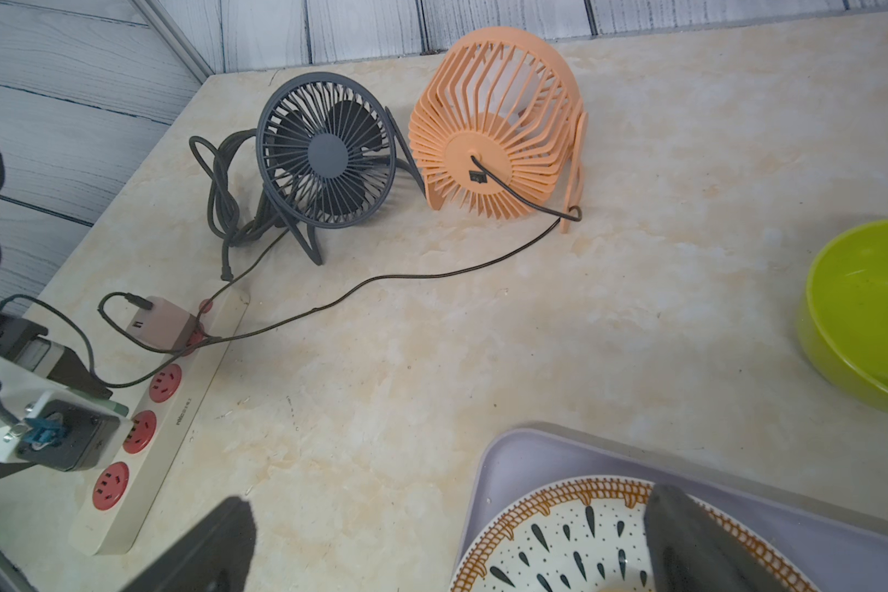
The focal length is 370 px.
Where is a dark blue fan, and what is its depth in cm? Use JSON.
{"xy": [325, 152], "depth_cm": 35.1}
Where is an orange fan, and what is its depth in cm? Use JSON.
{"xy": [497, 125], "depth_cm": 29.6}
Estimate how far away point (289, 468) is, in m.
0.314
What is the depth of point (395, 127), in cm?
35.5
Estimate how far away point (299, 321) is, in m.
0.378
